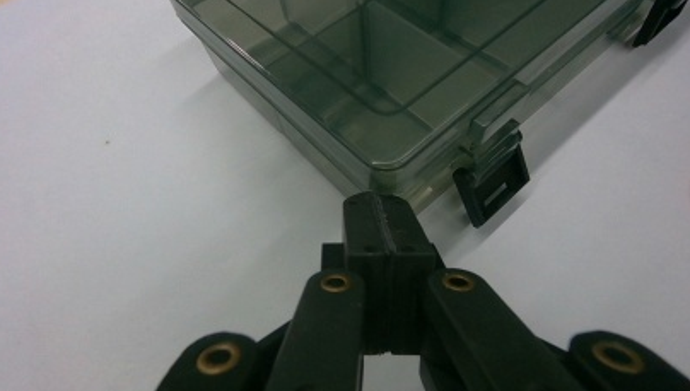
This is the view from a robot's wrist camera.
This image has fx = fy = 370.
Work out how far the point at <487, 301> is from the camera's viewpoint.
A) 26.5 cm B) 6.3 cm C) 10.2 cm D) 16.4 cm
B
Work out how far the point at <637, 70> is from the camera's viewpoint.
A) 15.8 cm B) 25.5 cm
A
Work out how far the point at <586, 46> is from the camera's viewpoint.
A) 13.5 cm B) 6.6 cm
A
Work out how far the point at <94, 35> is from the camera's viewpoint.
A) 21.6 cm B) 62.5 cm C) 36.8 cm
A
Work out how far the point at <48, 221> is from the camera's viewpoint.
A) 10.0 cm B) 4.0 cm C) 6.4 cm D) 15.8 cm
D
Work out how far the point at <234, 151> is from the camera's viewpoint.
A) 10.3 cm B) 16.4 cm
B
